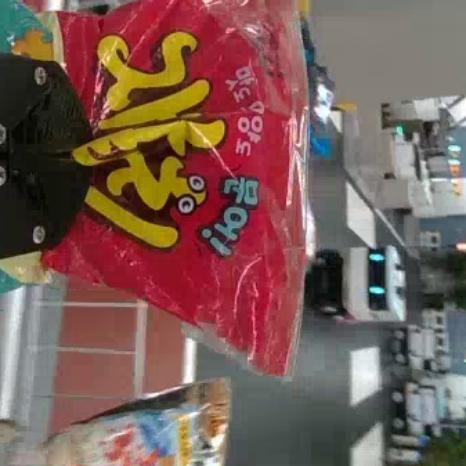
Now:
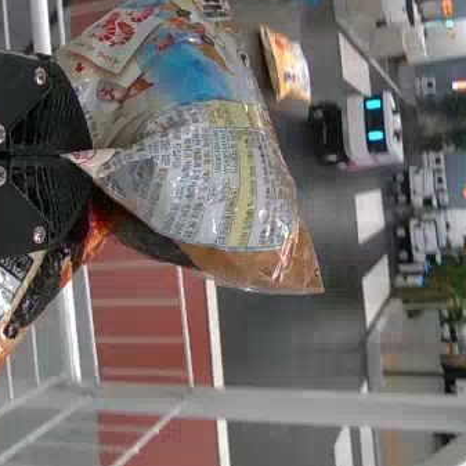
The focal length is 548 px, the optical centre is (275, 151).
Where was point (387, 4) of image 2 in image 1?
[396, 158]
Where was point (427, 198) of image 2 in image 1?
[427, 361]
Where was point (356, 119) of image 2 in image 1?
[357, 271]
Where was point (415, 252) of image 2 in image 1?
[411, 421]
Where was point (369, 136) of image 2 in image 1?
[370, 289]
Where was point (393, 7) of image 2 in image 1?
[401, 161]
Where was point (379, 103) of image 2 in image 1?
[382, 256]
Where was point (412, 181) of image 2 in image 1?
[412, 341]
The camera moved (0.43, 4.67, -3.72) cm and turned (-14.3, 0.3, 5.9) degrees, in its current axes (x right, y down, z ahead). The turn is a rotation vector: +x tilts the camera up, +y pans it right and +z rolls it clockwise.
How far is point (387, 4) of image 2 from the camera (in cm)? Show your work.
In image 1: (396, 158)
Lens distortion: small
Without the rotation = (396, 158) rotated by (14.3, -0.3, -5.9) degrees = (390, 6)
Shift in x = 390 − 387 = 3 px, too small to triangulate
Estimated depth ≈ 683.2 cm
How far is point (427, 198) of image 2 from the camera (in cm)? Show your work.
In image 1: (427, 361)
Lens distortion: small
Without the rotation = (427, 361) rotated by (14.3, -0.3, -5.9) degrees = (428, 200)
Shift in y = 200 − 198 = 2 px, too small to triangulate
Estimated depth ≈ 766.0 cm
